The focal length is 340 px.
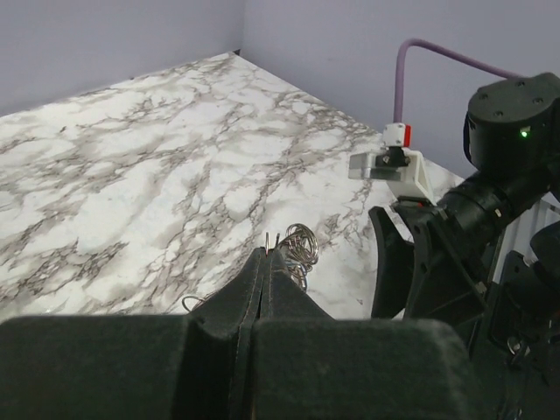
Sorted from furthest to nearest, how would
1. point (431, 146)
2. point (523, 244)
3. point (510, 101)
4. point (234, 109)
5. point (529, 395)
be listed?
point (431, 146) > point (234, 109) > point (523, 244) > point (529, 395) > point (510, 101)

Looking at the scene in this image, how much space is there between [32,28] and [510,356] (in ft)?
2.646

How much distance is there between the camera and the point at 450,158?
73.6cm

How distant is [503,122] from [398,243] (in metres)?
0.141

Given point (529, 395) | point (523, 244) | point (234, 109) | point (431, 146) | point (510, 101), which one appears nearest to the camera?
point (510, 101)

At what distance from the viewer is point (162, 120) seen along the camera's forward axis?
24.09 inches

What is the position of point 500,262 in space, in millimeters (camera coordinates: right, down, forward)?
(350, 77, 546)

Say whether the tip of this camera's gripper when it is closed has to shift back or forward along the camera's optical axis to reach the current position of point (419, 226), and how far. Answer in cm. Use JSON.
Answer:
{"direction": "forward", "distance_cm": 11.8}

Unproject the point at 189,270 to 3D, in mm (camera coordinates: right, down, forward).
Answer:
(-113, 69, 415)

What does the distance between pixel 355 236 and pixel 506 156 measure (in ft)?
0.859

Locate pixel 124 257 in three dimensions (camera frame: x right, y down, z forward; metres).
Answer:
(-0.189, 0.052, 0.409)

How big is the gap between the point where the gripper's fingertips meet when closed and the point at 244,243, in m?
0.317

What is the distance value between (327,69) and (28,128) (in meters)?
0.607

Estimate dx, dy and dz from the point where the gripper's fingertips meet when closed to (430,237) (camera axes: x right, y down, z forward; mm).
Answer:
(124, 0, 120)

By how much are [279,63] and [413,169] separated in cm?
68.3

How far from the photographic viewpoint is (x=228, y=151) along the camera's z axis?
0.591m

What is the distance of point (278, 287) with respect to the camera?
0.326 ft

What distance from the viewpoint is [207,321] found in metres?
0.073

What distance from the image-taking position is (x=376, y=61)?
0.727m

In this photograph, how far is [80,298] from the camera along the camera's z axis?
0.363 metres

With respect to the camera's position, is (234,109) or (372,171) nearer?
(372,171)

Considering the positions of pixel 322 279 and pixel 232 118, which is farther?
pixel 232 118

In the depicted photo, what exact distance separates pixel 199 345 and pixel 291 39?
2.915 ft

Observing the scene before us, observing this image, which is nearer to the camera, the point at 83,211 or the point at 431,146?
the point at 83,211

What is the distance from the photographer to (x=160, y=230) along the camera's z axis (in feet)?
1.465

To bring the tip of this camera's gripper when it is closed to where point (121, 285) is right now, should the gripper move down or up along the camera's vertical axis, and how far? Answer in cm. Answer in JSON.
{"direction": "down", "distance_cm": 6.2}

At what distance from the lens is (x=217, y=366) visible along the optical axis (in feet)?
0.157
